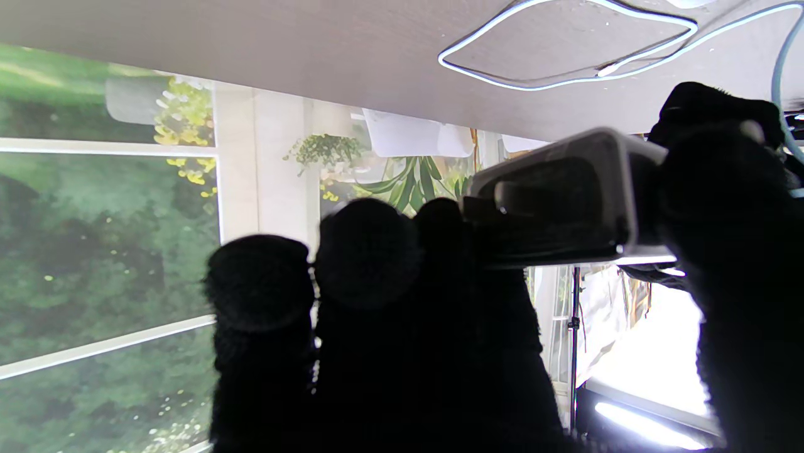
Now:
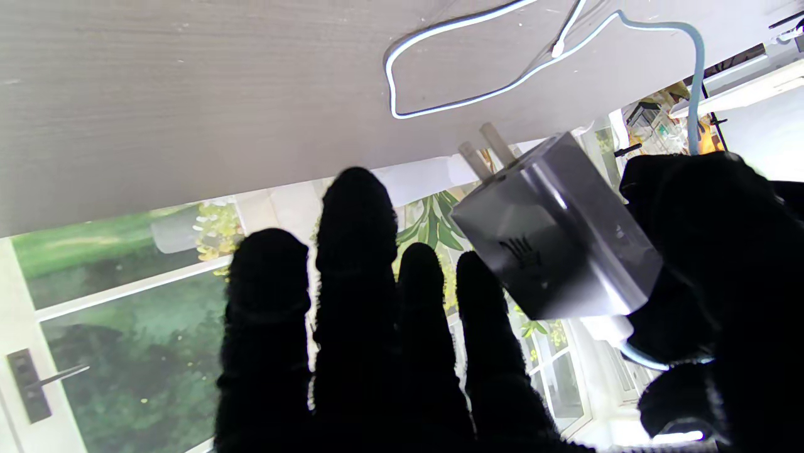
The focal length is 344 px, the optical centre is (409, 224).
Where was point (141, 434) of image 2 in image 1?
[36, 313]
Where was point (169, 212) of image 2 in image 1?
[132, 74]
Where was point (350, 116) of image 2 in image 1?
[389, 45]
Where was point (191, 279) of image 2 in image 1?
[138, 159]
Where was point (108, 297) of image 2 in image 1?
[31, 148]
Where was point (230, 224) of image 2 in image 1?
[201, 113]
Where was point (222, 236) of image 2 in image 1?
[188, 123]
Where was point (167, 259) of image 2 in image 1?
[115, 127]
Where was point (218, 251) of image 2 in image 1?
[178, 138]
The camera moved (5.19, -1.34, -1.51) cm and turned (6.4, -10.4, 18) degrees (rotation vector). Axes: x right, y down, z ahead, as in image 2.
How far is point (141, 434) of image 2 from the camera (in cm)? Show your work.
Match in image 1: (36, 313)
Lens distortion: too large to triangulate
Estimated depth: about 37.8 cm
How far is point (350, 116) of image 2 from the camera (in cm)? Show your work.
Match in image 1: (389, 45)
Lens distortion: small
Corrected for the turn = (389, 45) rotated by (-6.4, 10.4, -18) degrees = (404, 96)
Parallax in x = 404 - 350 = 54 px
Pixels from centre = 404 - 409 = -5 px
Depth = (focal length * move right - pixels from centre * move ahead) / parallax = (344 * 5.19 - (-5) * (-1.51)) / 54 = (1785.36 - 7.55) / 54 = 1777.81 / 54 = 32.9 cm
